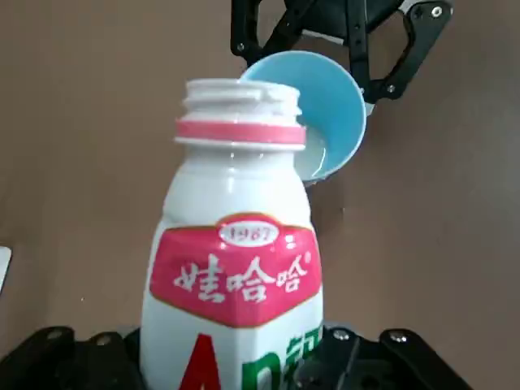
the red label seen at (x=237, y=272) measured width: 2.7 centimeters
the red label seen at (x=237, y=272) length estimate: 4.7 centimeters
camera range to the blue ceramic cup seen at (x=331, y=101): 19.5 centimeters
